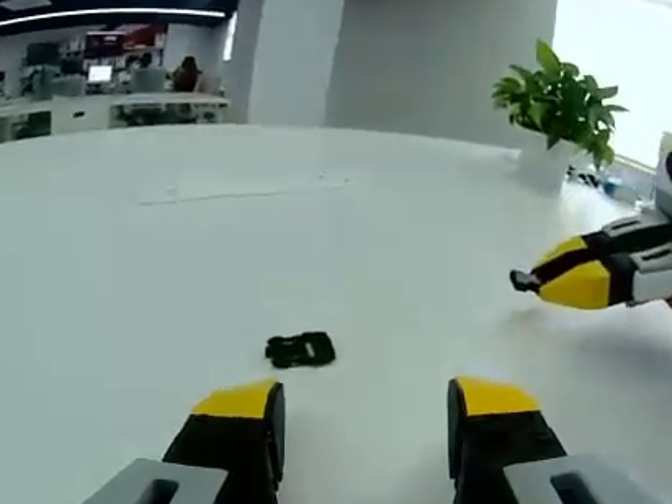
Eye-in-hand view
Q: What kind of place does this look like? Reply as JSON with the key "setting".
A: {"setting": "office"}
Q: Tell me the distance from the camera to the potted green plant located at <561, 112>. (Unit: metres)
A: 0.660 m
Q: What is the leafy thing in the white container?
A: A potted plant
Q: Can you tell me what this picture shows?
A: Black and yellow gripper fingers are over a white table with a small black object on it, while another gripper reaches in from the right and a green plant stands further back.
